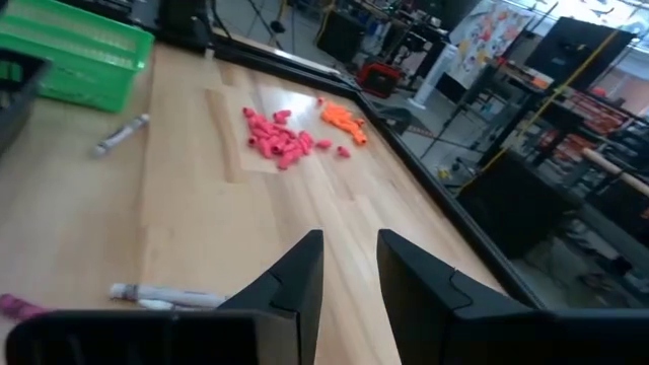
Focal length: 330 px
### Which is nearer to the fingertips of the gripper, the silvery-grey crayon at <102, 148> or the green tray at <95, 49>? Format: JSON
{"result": "silvery-grey crayon"}

